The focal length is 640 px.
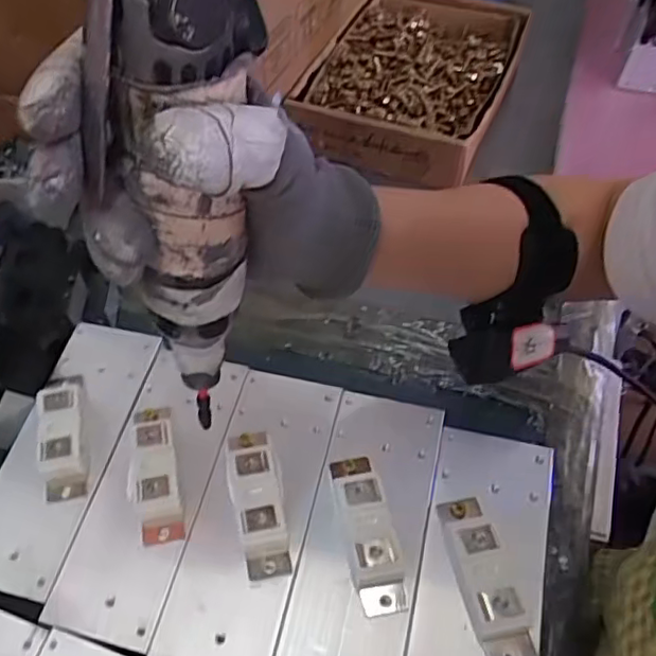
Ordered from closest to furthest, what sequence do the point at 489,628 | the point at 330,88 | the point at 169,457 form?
1. the point at 489,628
2. the point at 169,457
3. the point at 330,88

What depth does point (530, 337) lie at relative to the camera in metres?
0.367

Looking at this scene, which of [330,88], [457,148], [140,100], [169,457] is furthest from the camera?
[330,88]

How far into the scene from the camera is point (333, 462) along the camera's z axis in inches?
14.95

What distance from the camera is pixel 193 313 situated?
23.6cm

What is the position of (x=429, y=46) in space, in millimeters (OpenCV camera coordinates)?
(95, -267, 643)

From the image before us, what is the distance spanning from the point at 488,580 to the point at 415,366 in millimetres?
183

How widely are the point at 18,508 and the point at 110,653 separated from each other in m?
0.107

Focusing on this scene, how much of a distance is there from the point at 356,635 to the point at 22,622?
7.19 inches

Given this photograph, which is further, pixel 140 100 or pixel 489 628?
pixel 489 628

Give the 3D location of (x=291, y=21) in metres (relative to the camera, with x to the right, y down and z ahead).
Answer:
(-0.032, -0.256, 0.558)

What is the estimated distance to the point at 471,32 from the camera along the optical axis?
66.2 centimetres

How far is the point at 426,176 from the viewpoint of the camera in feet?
1.946

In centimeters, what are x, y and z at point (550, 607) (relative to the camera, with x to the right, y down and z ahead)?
(13.1, 16.7, 37.7)

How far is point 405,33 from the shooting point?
644 mm

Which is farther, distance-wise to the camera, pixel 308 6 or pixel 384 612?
pixel 308 6

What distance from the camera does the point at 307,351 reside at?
484 millimetres

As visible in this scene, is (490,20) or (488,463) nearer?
(488,463)

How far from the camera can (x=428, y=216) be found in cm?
31.1

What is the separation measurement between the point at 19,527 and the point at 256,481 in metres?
0.145

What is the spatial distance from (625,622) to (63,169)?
28.2cm

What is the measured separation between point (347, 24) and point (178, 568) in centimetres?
53.3

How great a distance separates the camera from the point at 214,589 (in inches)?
13.36
